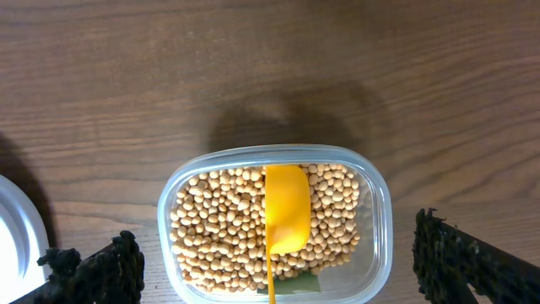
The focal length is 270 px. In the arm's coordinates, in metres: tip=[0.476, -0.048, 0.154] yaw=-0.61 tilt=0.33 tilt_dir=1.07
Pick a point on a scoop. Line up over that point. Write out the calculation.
Scoop: at (288, 202)
Spot straight below the gripper: (273, 185)
Offset right in the image ~ 0.011 m
Offset up in the image ~ -0.012 m
Image right, in the arm's axes = (cos(yaw), sin(yaw)) = (cos(-0.61), sin(-0.61)) = (0.820, -0.573)
Image up, in the arm's axes = (-sin(yaw), cos(yaw)) = (0.573, 0.820)
Move = offset right * image right + offset up * image up = 0.011 * (0.820, -0.573) + (-0.012) * (0.573, 0.820) = (0.002, -0.016) m
Goal = tip + move = (0.476, -0.048) + (0.002, -0.016) = (0.478, -0.064) m
Length of the move = sqrt(0.002**2 + (-0.016)**2) = 0.016 m
Lined up before the move (within 0.02 m)? 0.016 < 0.02, so yes
